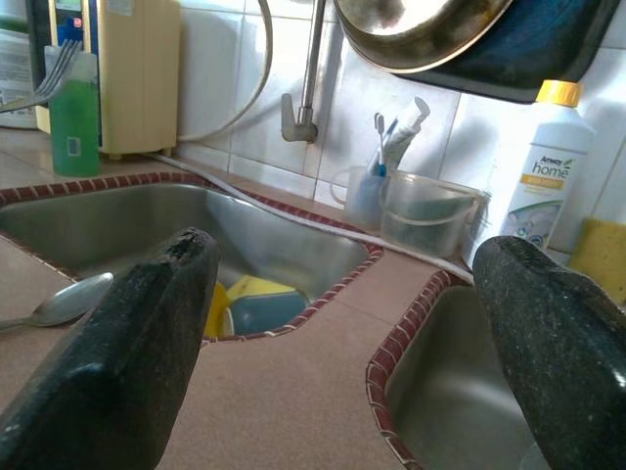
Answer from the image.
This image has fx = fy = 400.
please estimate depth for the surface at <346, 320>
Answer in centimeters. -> 33.1
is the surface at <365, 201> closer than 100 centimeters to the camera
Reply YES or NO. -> YES.
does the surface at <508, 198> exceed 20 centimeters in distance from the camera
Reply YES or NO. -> YES.
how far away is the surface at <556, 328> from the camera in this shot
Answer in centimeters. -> 6.9
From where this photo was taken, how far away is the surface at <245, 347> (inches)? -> 10.9
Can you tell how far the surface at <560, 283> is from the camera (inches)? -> 2.8
